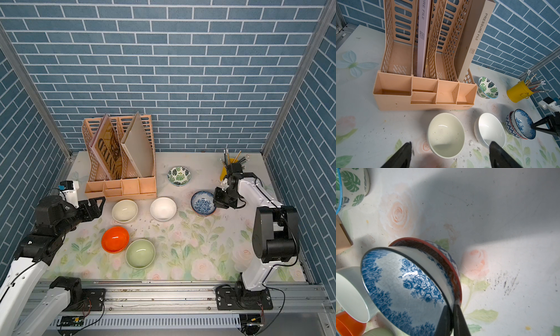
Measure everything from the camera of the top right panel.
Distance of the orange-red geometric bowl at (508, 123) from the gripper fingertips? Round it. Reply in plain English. The separation between the fingertips and the orange-red geometric bowl at (508, 123) measures 42 centimetres.
